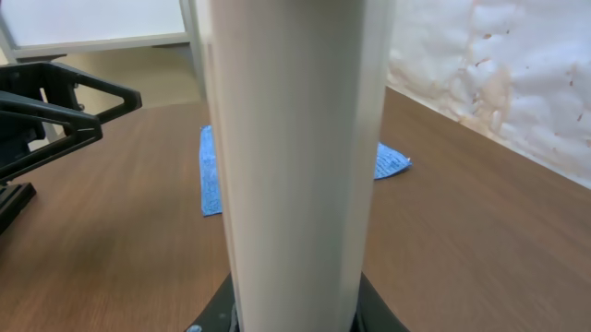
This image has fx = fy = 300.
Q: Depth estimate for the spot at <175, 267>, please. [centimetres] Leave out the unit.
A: 32.2
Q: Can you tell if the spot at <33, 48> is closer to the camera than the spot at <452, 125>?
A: no
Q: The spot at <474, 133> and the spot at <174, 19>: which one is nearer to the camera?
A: spot at <474, 133>
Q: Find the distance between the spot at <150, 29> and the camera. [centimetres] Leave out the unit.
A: 123.5
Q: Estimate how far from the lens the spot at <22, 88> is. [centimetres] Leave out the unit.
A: 23.2
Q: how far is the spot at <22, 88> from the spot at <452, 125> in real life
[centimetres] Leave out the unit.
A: 62.1
